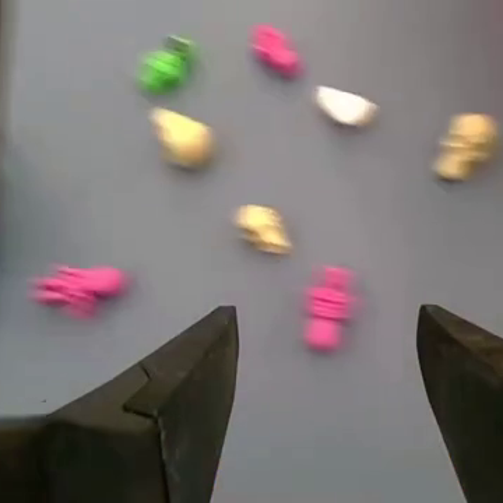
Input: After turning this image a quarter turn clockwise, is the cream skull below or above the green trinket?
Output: Below.
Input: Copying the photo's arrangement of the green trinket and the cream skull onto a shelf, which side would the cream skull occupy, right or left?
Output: Right.
